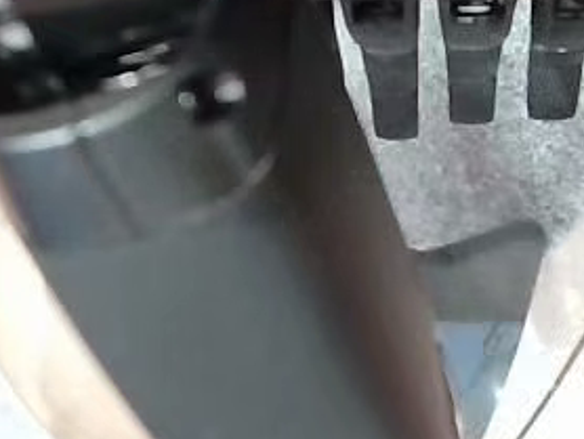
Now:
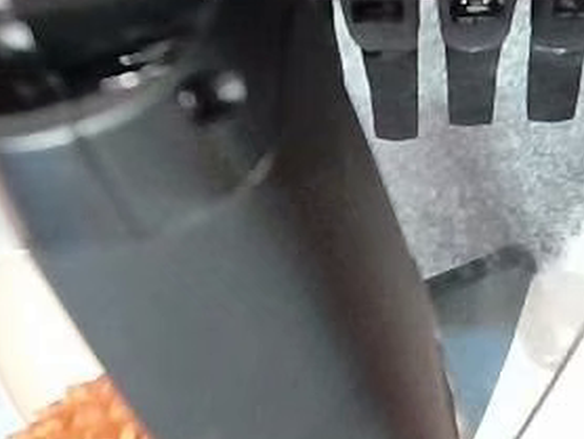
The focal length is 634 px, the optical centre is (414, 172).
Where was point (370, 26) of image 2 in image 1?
on the gripper
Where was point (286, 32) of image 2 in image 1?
on the gripper
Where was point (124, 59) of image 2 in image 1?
on the gripper
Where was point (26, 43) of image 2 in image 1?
on the gripper
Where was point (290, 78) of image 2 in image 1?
on the gripper
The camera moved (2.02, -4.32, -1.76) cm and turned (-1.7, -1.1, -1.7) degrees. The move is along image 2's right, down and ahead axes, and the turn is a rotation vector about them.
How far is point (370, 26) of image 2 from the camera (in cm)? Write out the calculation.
In image 1: it moves with the camera, so can't triangulate
Depth ≈ 12.2 cm
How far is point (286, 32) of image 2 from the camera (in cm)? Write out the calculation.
In image 1: it moves with the camera, so can't triangulate
Depth ≈ 6.0 cm
